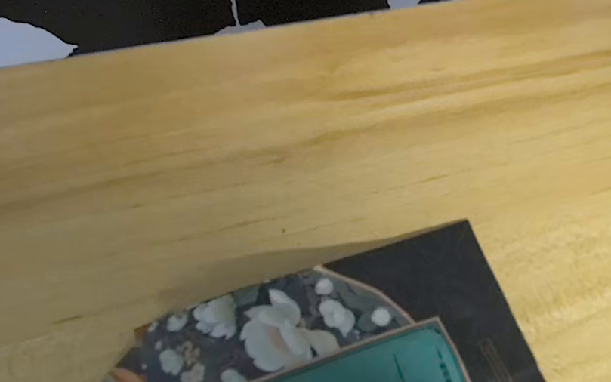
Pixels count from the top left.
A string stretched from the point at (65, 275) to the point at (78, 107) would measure 4.6 centimeters.
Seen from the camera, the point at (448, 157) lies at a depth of 14.5 centimeters.
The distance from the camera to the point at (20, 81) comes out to 15.5 centimeters.
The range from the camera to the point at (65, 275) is 13.0 centimeters.
